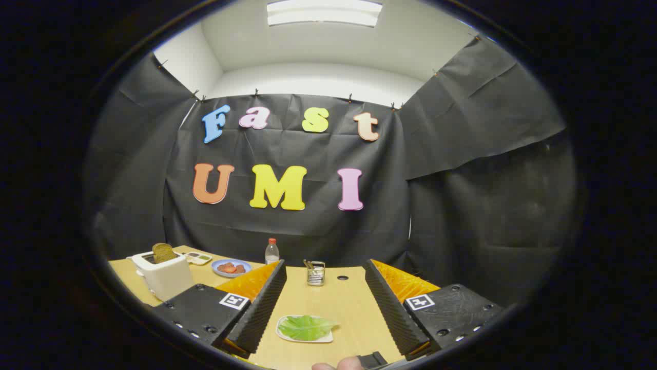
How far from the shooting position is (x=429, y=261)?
0.754 meters

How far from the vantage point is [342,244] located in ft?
3.397

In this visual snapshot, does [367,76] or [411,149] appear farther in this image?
[367,76]

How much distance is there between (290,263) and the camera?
931 mm

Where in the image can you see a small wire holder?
[315, 273]

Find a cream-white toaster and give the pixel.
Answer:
(163,275)

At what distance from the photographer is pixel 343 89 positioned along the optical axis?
1359 millimetres

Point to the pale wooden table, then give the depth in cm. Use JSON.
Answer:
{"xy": [339, 301], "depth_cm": 46.4}

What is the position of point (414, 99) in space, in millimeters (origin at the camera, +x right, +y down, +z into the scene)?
(617, -772, 965)

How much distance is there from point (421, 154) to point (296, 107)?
982 mm

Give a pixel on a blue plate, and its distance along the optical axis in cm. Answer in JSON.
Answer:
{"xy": [232, 267], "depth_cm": 58.8}

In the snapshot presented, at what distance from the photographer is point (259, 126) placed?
104.2 cm

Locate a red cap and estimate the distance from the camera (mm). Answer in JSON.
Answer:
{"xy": [272, 241], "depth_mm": 660}

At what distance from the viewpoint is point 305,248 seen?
38.27 inches

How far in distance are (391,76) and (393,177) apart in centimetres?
165.6

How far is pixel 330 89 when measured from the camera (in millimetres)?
1341

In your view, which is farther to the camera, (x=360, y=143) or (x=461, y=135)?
(x=360, y=143)

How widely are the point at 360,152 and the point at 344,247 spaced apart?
0.763 m

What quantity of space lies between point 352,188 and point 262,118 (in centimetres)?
88.4

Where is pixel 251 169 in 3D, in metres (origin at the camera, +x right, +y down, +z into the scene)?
(-0.540, -0.138, 0.997)

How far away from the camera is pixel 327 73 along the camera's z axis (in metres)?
1.430

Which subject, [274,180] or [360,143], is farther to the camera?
[360,143]

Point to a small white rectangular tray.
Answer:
(283, 334)
